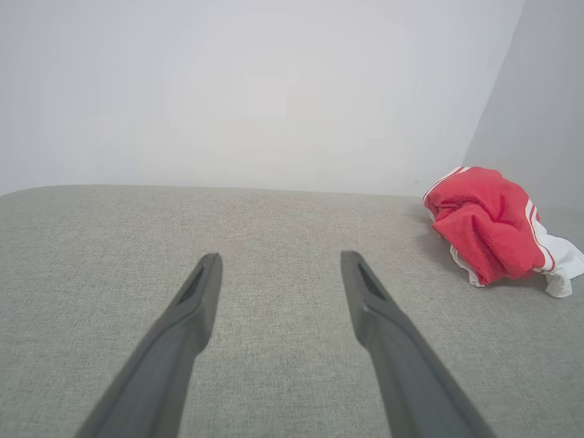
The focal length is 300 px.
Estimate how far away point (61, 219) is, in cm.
36.4
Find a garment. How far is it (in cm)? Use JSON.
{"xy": [542, 254], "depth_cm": 27.3}
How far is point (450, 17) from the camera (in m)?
0.561
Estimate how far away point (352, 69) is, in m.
0.590
